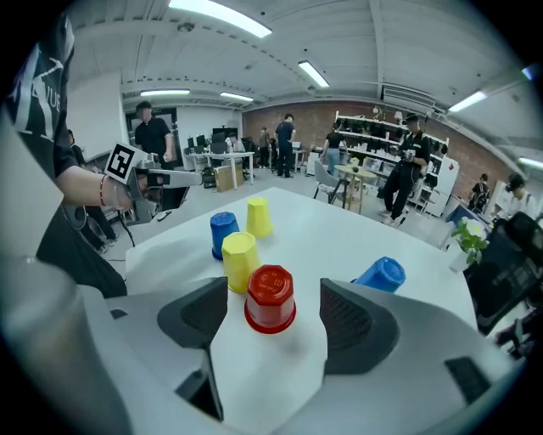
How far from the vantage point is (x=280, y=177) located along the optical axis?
12.163 ft

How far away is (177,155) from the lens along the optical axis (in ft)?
13.28

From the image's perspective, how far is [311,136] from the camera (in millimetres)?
3893

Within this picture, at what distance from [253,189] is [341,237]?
2672 mm

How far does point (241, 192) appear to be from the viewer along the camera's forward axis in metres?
2.64

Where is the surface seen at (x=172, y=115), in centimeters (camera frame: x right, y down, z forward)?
(-367.8, -379.1, 325.5)

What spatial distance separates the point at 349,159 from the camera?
309.5 cm

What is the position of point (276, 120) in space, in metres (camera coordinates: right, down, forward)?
(0.157, -3.863, 4.378)

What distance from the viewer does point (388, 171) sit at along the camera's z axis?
7.941 ft

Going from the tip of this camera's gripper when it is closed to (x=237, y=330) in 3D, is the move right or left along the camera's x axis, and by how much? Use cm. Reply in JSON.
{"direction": "left", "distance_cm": 4.0}

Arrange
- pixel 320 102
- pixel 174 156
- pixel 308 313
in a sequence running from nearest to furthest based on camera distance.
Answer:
pixel 308 313 < pixel 320 102 < pixel 174 156

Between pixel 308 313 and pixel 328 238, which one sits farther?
pixel 328 238

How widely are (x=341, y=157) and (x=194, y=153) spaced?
14.403 feet

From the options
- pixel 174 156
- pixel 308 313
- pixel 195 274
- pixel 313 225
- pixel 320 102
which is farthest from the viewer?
pixel 174 156

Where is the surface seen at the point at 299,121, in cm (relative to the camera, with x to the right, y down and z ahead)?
(96.0, -342.5, 392.5)

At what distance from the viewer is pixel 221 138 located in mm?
2482

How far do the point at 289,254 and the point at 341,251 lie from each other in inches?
4.68

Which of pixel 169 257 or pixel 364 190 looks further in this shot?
pixel 364 190

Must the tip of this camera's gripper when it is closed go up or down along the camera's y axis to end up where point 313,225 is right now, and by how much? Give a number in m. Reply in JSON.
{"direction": "up", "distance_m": 0.031}

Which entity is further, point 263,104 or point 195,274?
point 263,104

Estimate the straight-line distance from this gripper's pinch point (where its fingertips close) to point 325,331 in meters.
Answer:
0.13

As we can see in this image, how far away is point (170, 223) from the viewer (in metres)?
1.64

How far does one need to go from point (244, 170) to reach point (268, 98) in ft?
11.36

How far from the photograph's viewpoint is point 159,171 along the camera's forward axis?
0.588 feet

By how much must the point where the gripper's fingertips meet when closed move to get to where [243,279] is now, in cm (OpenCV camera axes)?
(-3.4, 3.7, 6.6)

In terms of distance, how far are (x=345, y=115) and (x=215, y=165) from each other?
13.776 ft

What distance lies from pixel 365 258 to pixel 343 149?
13.150 feet
